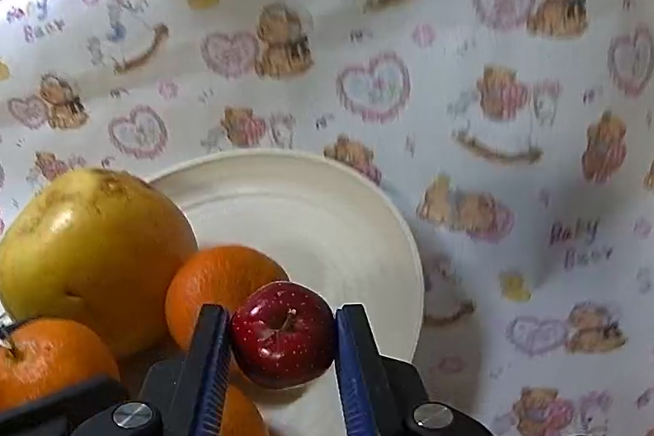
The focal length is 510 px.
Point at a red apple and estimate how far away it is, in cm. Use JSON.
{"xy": [284, 330], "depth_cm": 11.1}
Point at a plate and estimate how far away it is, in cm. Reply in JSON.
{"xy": [339, 236], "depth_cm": 23.2}
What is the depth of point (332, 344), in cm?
11.4
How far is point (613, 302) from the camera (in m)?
0.19
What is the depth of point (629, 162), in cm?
20.5
